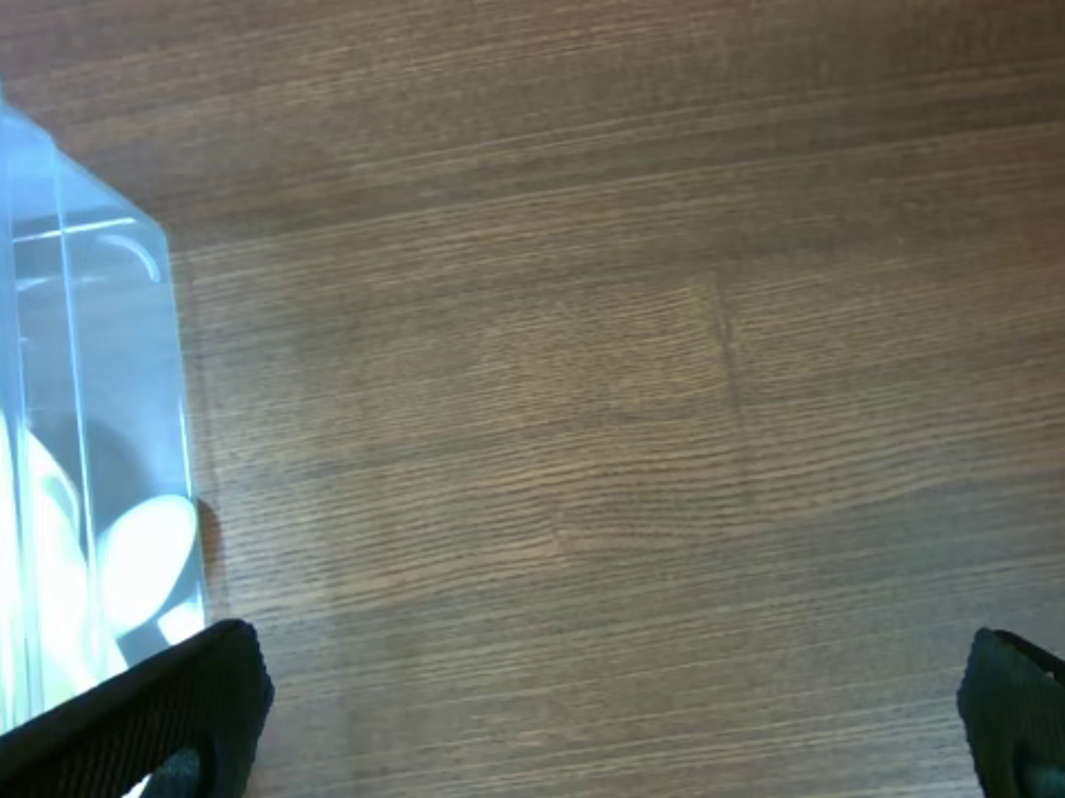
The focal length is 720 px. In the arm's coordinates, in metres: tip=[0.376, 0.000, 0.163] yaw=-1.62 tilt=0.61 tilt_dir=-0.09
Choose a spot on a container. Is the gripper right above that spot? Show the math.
Container: pixel (45, 335)
Going straight down, the gripper lands at: (600, 576)
Offset right in the image ≈ -0.218 m
Offset up in the image ≈ 0.089 m
Image right, in the arm's axes = (cos(yaw), sin(yaw)) = (cos(-1.62), sin(-1.62)) = (-0.049, -0.999)
Image up, in the arm's axes = (-sin(yaw), cos(yaw)) = (0.999, -0.049)
Move = offset right · image right + offset up · image up = -0.218 · (-0.049, -0.999) + 0.089 · (0.999, -0.049) = (0.100, 0.213) m
New position = tip + move = (0.376, 0.000) + (0.100, 0.213) = (0.476, 0.213) m
Distance to move = √(0.100² + 0.213²) = 0.235 m
Lined up (within 0.02 m)? 0.235 ≥ 0.02, so no
